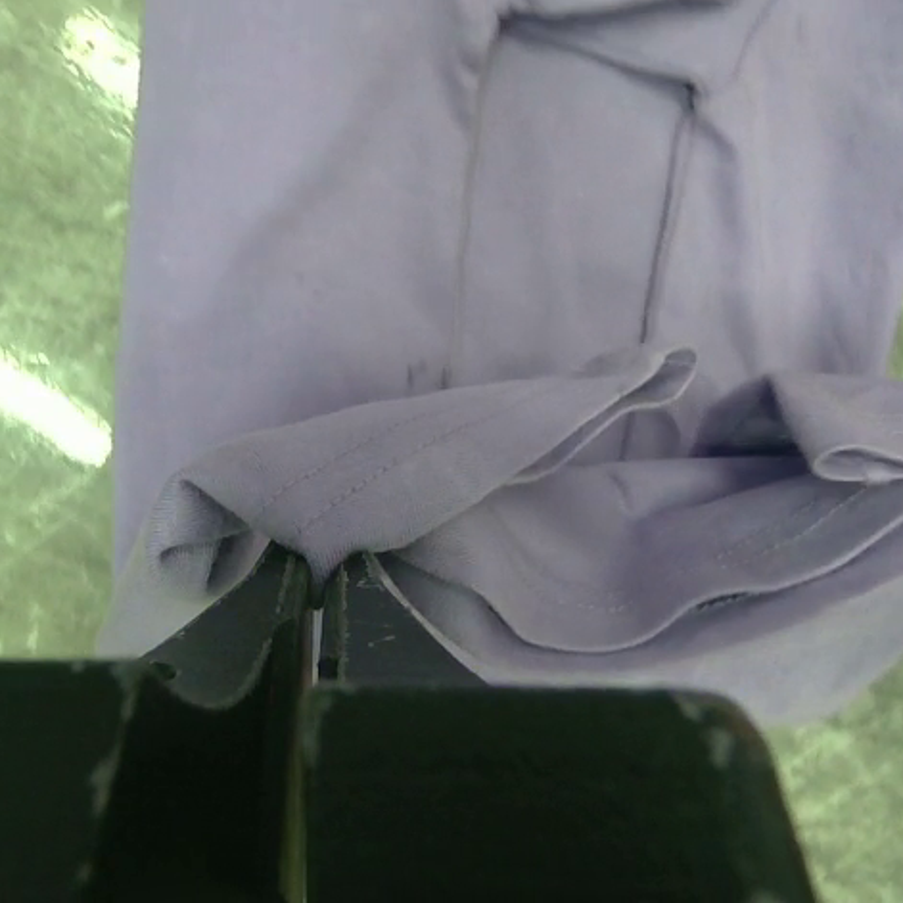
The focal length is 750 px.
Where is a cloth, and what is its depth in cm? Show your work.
Pixel: (516, 278)
Edge pixels: (119, 353), (886, 353)
Size in the image = 886 - 119 = 767 px
Actual size ≈ 26.0 cm
Depth = focal length * actual size / size in the image = 750 * 26.0 / 767 = 25.4 cm
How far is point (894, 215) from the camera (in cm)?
25.6
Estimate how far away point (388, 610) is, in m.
0.097
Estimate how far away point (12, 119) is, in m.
0.206
